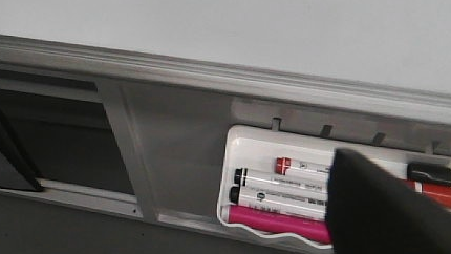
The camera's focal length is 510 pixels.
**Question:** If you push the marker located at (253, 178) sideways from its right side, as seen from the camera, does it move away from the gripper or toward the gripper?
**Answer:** Toward the gripper

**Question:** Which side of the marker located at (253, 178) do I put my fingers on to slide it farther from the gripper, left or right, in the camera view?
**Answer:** Left

